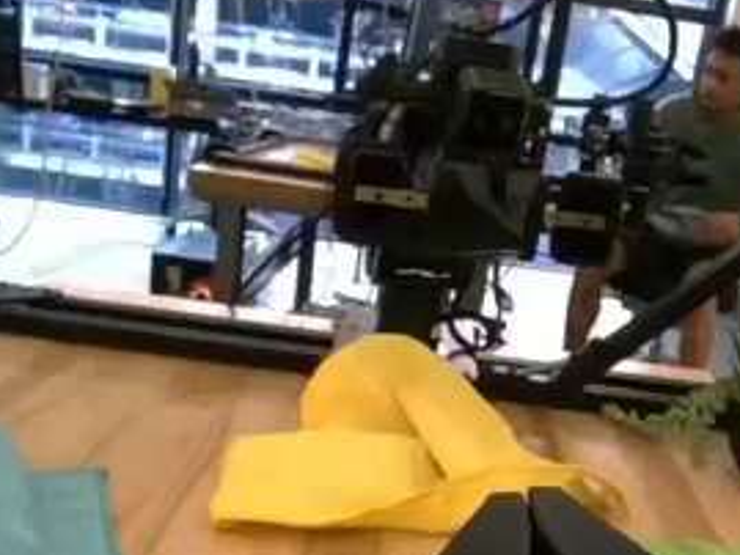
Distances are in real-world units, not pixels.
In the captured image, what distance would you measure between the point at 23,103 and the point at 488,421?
3427 mm

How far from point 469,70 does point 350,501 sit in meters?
0.301

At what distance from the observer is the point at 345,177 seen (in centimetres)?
57.6

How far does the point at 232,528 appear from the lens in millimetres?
490

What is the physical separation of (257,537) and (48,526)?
4.27 inches

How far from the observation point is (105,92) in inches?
145.81

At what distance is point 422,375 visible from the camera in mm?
690

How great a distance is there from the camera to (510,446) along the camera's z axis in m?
0.618

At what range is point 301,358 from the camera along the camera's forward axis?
77.2cm

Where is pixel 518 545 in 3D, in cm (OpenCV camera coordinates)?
(1.5, 2.6, 8.4)

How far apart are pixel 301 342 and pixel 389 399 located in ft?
0.539

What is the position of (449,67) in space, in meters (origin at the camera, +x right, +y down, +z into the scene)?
(0.057, -0.144, 0.632)

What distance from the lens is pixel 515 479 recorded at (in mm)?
532

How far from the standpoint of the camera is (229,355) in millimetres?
771

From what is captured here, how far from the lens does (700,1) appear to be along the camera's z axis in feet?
12.181

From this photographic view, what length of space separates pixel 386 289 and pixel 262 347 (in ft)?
0.394

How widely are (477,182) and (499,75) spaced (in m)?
0.089

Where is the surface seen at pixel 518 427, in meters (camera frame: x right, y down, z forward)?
(0.121, 0.121, 0.704)
